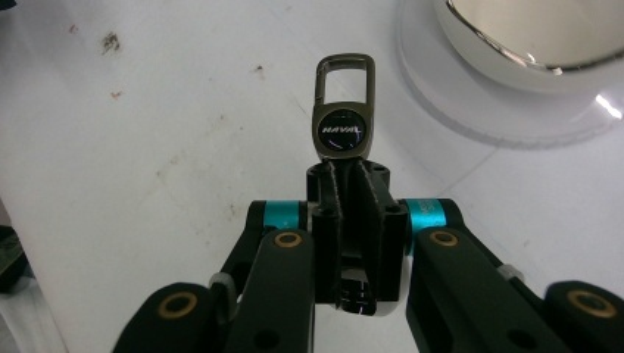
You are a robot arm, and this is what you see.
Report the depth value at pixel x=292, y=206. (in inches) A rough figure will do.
approximately 4 in

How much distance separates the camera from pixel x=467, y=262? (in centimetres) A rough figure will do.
approximately 6 cm

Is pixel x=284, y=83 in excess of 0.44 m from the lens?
nope

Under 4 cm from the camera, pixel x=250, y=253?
nope

